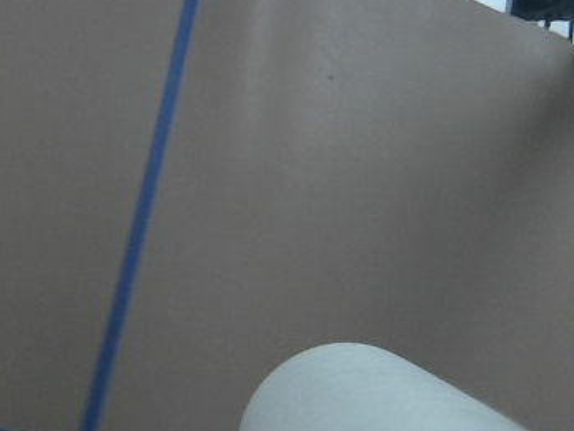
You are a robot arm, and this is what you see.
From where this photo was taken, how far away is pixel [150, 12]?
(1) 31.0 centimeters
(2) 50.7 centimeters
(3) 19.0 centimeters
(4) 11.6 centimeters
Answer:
(2)
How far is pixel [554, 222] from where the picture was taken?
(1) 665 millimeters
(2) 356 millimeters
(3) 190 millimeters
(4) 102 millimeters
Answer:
(1)
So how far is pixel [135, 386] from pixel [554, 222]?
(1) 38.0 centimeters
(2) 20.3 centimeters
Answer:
(1)
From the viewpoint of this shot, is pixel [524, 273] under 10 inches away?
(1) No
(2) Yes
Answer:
(1)
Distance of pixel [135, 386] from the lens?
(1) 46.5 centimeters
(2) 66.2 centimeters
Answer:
(1)
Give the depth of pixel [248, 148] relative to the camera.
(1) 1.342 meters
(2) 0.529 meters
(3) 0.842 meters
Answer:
(2)
